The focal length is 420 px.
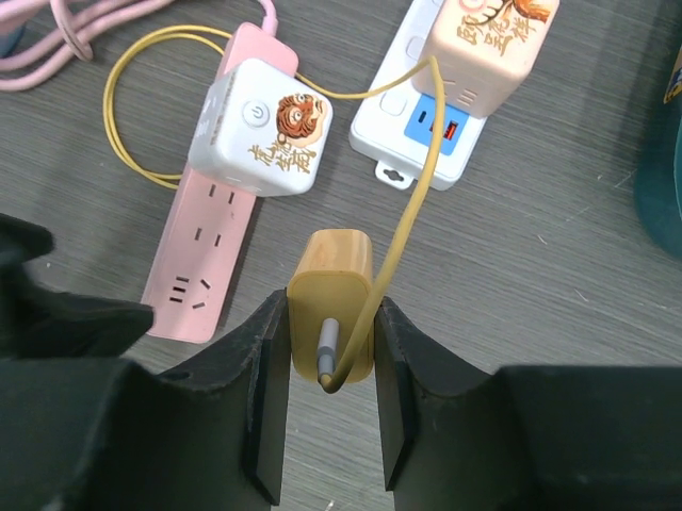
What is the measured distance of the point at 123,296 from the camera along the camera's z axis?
0.28 m

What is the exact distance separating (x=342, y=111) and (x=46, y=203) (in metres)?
0.22

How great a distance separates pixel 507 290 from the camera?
29.0 centimetres

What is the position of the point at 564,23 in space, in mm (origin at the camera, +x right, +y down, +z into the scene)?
(166, -173, 309)

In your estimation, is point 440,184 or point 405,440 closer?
point 405,440

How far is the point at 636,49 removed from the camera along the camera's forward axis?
0.31 meters

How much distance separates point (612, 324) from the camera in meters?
0.29

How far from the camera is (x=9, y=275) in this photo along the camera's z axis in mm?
116

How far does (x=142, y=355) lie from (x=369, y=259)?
0.21 metres

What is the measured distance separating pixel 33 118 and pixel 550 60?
375 mm

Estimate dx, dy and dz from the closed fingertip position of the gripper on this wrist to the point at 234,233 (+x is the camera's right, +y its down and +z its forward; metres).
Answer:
(-0.065, -0.031, 0.113)

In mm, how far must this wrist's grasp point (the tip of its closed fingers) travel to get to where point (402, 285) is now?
146

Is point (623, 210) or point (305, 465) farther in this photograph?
point (623, 210)

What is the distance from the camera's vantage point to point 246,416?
0.254 feet

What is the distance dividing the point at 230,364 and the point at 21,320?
0.305 ft

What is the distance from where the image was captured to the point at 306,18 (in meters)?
0.30

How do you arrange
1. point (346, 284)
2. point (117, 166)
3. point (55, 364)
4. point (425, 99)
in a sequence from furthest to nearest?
point (117, 166), point (425, 99), point (346, 284), point (55, 364)

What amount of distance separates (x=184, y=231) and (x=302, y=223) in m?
0.08

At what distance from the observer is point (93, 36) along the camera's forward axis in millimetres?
294

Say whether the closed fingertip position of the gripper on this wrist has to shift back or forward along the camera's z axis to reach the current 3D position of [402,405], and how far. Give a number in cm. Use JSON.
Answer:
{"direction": "back", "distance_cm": 6.3}

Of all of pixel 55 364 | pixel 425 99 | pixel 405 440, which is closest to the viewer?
pixel 55 364

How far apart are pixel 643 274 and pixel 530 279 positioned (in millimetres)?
82

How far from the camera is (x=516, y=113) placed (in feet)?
0.99

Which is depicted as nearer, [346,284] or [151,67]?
[346,284]

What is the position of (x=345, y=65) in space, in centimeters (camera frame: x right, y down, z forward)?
(0.2, -13.8, 30.1)

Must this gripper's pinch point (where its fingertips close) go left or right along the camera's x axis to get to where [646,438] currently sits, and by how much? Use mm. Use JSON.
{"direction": "right", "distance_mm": 26}

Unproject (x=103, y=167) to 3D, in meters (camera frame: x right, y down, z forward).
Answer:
(-0.167, -0.061, 0.290)
